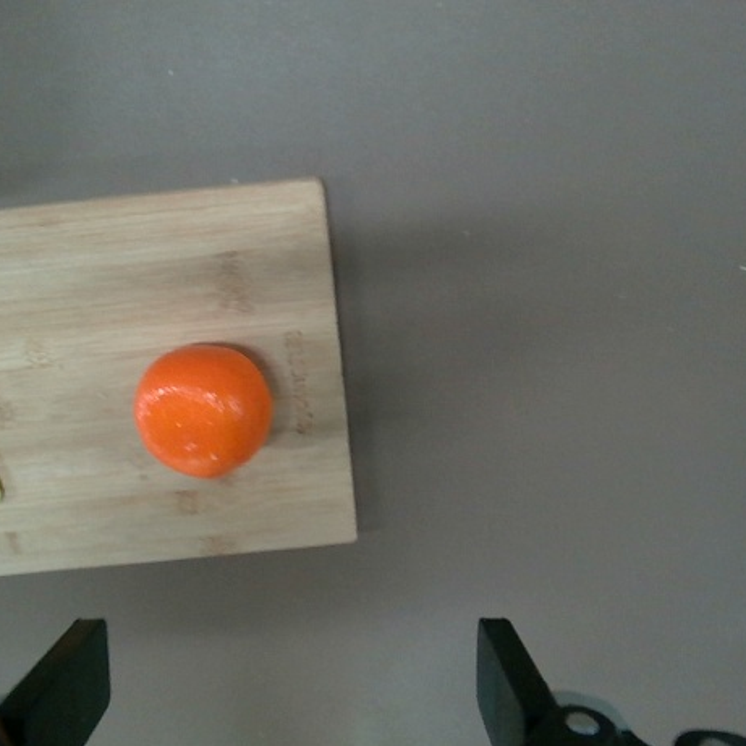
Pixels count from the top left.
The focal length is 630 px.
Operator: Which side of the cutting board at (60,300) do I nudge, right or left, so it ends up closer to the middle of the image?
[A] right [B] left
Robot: [B]
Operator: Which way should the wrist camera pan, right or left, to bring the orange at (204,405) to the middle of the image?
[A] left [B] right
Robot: [A]
